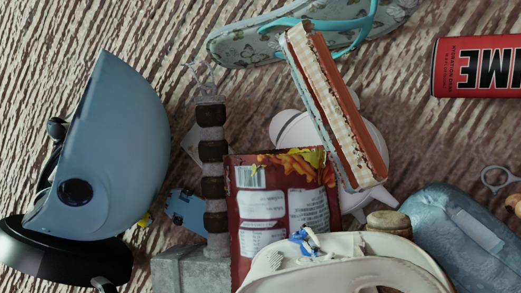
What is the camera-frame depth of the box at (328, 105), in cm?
48.9
